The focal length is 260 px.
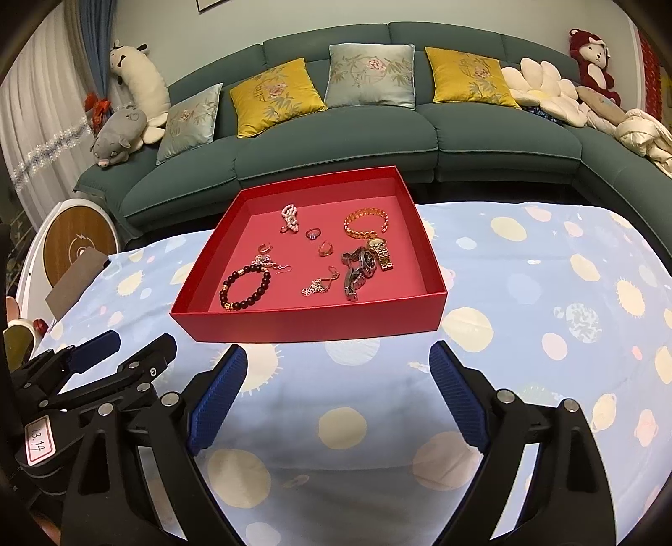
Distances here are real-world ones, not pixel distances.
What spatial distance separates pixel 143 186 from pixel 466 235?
1270 millimetres

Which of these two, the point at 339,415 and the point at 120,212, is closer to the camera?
the point at 339,415

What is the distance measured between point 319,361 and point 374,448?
0.278 ft

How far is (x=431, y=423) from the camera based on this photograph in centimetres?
15.0

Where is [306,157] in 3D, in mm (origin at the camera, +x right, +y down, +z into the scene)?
(-95, -369, 772)

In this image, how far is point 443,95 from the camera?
88.0 centimetres

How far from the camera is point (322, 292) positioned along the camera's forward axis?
0.259 meters

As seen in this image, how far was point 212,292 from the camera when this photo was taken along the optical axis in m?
0.277

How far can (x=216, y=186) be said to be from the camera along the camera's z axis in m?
0.840

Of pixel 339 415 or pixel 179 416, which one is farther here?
pixel 339 415

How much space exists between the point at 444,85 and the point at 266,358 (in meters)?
1.253

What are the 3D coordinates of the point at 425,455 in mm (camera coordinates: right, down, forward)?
(60, 123, 134)

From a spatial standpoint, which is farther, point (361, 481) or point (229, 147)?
point (229, 147)

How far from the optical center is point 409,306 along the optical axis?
18.0 centimetres

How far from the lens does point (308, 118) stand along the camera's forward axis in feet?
3.024

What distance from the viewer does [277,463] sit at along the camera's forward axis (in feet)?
0.477

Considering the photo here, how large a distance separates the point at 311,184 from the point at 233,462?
35.1 cm

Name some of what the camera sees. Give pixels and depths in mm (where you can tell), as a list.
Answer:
- flower-shaped earring (317, 288): 261 mm
- dark metal watch (357, 269): 257 mm
- gold chain bangle (365, 224)
- shallow red box (311, 323): 198 mm
- gold watch (380, 251): 268 mm
- dark beaded bracelet (246, 289)
